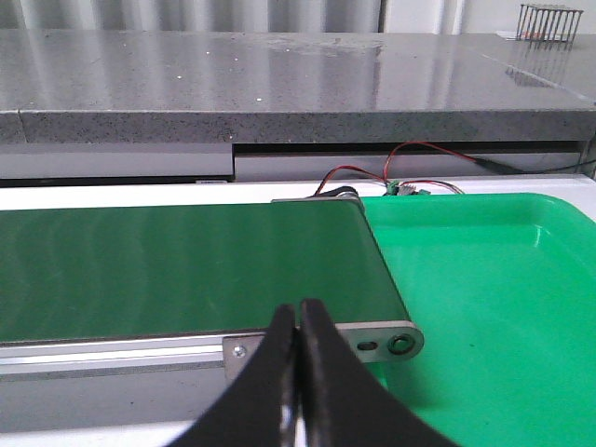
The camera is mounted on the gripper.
Prompt: Which is farther away in this picture, the green tray at (493, 289) or the surface at (65, 304)? Format: JSON
Response: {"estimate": "green tray at (493, 289)"}

Prompt: what depth is the surface at (162, 393) at
(Unit: centimeters) Round it. Format: JSON
Response: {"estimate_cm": 27}

Prompt: Checking: how far is the surface at (245, 213) from my camera right now, in centimeters? Round it. Format: JSON
Response: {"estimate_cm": 37}

Prompt: Camera-to-surface at (155, 288) range, in centimeters? Round it. Format: JSON
Response: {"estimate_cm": 29}

Prompt: Could you estimate how far the surface at (275, 161) is from the camera, in centimeters? Round it. Format: JSON
Response: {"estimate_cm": 56}

Prompt: What is the distance between the camera and the surface at (178, 420), in centimeters? Round it. Format: JSON
Response: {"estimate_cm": 29}

